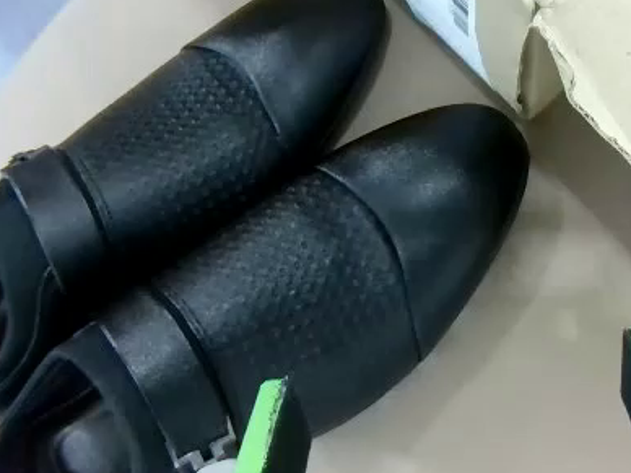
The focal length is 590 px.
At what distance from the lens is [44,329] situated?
0.674ft

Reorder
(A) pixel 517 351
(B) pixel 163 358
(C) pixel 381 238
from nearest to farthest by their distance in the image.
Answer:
(B) pixel 163 358, (C) pixel 381 238, (A) pixel 517 351

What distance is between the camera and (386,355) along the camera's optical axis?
8.44 inches

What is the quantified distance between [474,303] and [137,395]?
0.458ft

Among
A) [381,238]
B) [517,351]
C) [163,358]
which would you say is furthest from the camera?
[517,351]

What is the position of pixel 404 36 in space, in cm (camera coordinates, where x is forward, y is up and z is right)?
(25.3, 9.0, 3.9)

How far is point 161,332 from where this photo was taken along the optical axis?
0.19 m

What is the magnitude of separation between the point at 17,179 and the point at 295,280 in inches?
4.38

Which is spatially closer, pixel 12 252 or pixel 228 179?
pixel 12 252

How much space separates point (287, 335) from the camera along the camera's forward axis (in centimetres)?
20.1

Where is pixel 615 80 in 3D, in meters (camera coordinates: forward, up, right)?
(0.114, 0.034, 0.065)

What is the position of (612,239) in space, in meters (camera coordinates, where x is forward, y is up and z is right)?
(0.223, -0.002, 0.122)

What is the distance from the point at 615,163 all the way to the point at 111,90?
0.841 feet

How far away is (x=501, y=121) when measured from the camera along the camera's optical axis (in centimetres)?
21.4

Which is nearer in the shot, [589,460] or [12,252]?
[12,252]

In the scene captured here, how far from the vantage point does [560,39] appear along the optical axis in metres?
0.12

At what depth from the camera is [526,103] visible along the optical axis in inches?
7.89

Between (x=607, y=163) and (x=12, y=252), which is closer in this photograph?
(x=12, y=252)

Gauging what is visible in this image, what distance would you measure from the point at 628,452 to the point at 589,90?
0.580 ft

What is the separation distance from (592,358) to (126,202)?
0.20 metres

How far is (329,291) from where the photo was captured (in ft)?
0.68

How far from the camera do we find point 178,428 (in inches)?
7.22

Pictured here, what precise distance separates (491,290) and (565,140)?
71 mm
